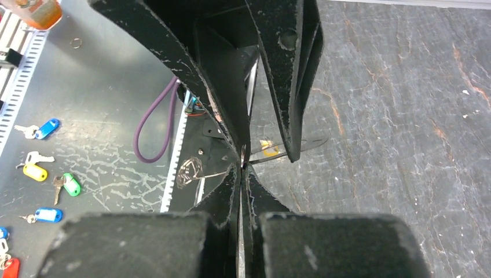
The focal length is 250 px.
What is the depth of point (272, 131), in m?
0.455
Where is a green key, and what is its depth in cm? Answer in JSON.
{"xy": [72, 185], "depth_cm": 44.4}
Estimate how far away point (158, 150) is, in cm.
45.9
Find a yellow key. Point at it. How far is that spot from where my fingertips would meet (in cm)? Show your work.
Where the fingertips would meet: pixel (241, 168), depth: about 15.0 cm
Yellow key: pixel (35, 172), depth: about 45.4 cm
Forward = object depth - fingertip depth = 45.4 - 15.0 = 30.4 cm
Right of the fingertips: about -38.2 cm
Down from the fingertips: about 4.3 cm
Straight-line distance = sqrt(forward^2 + right^2 + down^2) = sqrt(30.4^2 + (-38.2)^2 + 4.3^2) = 49.0 cm
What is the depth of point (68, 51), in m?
0.527
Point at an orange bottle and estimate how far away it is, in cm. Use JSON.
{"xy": [31, 13], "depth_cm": 49.1}
